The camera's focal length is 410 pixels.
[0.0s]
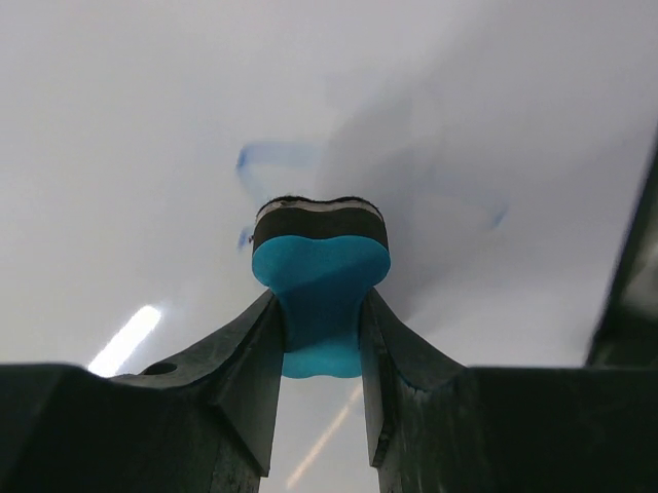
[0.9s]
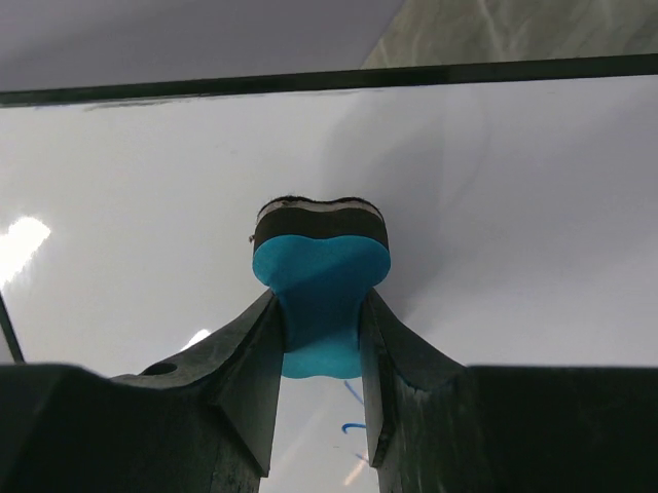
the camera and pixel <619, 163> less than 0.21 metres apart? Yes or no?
Yes
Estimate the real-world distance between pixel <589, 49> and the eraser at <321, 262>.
About 0.151 metres
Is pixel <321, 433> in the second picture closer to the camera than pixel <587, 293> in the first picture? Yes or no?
No
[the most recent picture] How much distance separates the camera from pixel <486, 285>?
About 0.142 metres
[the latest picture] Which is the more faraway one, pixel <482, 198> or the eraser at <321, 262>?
Pixel <482, 198>
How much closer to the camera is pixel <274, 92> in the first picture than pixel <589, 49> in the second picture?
0.038 metres
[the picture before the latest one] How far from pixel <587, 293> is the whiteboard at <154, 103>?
About 0.166 metres
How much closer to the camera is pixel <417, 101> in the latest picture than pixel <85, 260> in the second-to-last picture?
0.038 metres
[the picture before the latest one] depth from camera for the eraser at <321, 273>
About 0.117 metres
